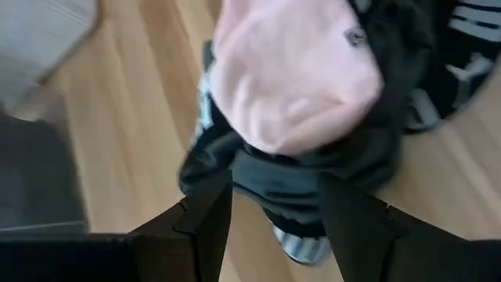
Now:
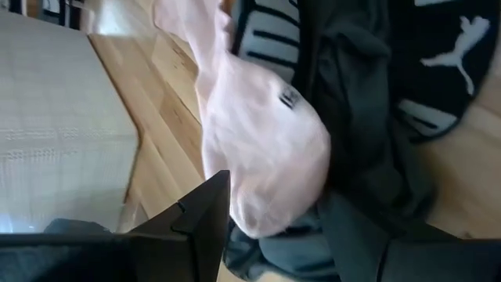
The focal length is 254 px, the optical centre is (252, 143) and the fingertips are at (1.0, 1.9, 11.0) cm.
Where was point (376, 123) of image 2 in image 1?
[402, 94]
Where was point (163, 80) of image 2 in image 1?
out of view
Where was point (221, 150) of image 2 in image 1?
[245, 59]
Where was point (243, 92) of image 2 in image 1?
[310, 12]
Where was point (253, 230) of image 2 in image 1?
[269, 146]
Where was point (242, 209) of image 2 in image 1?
[255, 124]
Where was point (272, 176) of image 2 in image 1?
[303, 102]
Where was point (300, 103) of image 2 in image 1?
[364, 45]
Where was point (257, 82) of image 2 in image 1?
[328, 9]
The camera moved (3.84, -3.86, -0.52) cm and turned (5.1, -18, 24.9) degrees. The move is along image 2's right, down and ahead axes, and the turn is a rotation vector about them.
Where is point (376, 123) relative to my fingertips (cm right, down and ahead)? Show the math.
Match in image 1: (402, 94)
Lens distortion: small
With the camera's turn undone = (402, 94) rotated by (-5.1, 18, -24.9) degrees = (486, 15)
Shift in x = 486 − 376 = 110 px
Pixels from centre = 486 − 252 = 234 px
Depth = (focal length × move right − pixels from centre × move ahead) ÷ shift = (254 × 3.84 − 234 × (-0.52)) ÷ 110 = (975.36 − (-121.68)) ÷ 110 = 1097.04 ÷ 110 = 10.0 cm
Right of the camera = (x − centre x) × depth ÷ focal length = (376 − 252) × 10.0 ÷ 254 = 4.9 cm
Down from the camera = (y − centre y) × depth ÷ focal length = (123 − 143) × 10.0 ÷ 254 = -0.8 cm
From the fingertips = (right, down, depth) − fingertips = (4.9, -0.8, 10.0) − (1.0, 1.9, 11.0) = (3.9, -2.7, -1.0) cm
Is that point where the fingertips would close? no
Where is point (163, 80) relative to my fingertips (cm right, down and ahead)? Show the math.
Match in image 1: out of view, so can't triangulate
Depth by eye ≈ 30.6 cm
Right of the camera = (x − centre x) × depth ÷ focal length = (163 − 252) × 30.6 ÷ 254 = -10.7 cm
Down from the camera = (y − centre y) × depth ÷ focal length = (80 − 143) × 30.6 ÷ 254 = -7.6 cm
From the fingertips = (right, down, depth) − fingertips = (-10.7, -7.6, 30.6) − (1.0, 1.9, 11.0) = (-11.7, -9.5, 19.6) cm
Is that point where the fingertips would close? no
